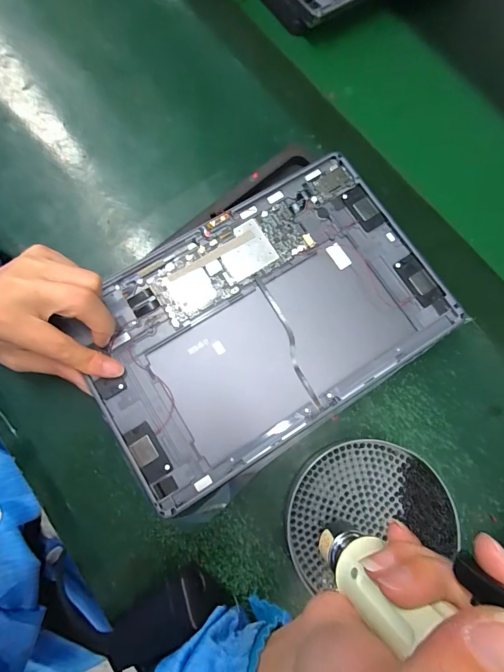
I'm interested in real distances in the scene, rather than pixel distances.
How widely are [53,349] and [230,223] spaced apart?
0.506 ft

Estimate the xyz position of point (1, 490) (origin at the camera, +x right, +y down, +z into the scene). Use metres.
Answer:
(-0.216, 0.133, 0.309)

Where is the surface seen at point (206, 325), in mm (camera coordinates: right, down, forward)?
(-34, -8, 264)

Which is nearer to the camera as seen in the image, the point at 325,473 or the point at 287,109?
the point at 325,473

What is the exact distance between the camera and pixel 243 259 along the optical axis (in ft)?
0.895

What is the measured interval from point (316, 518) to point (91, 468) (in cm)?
16.8

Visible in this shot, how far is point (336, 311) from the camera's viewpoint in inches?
10.65

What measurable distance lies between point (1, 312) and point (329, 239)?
0.746 feet

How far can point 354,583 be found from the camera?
6.85 inches

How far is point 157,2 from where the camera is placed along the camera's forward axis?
1.183 feet

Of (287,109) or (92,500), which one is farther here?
(287,109)

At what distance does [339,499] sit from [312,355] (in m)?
0.104

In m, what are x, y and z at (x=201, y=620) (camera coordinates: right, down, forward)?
(-0.028, 0.159, 0.200)

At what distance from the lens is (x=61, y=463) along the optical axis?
0.879ft

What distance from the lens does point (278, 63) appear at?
348mm

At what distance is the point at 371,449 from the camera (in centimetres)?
26.2

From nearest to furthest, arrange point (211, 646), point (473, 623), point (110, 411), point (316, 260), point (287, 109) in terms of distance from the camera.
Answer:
point (473, 623) < point (211, 646) < point (110, 411) < point (316, 260) < point (287, 109)

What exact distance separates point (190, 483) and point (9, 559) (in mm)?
189

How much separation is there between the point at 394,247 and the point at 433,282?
1.58 inches

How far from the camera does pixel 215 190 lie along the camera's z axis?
1.010 feet

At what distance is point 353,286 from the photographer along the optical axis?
0.901 ft

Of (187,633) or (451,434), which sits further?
(451,434)

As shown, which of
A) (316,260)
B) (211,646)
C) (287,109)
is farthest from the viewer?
(287,109)
